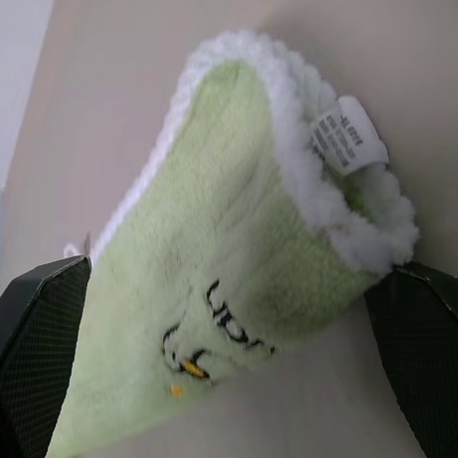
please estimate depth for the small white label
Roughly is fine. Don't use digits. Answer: three inches
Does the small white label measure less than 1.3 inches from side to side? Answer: yes
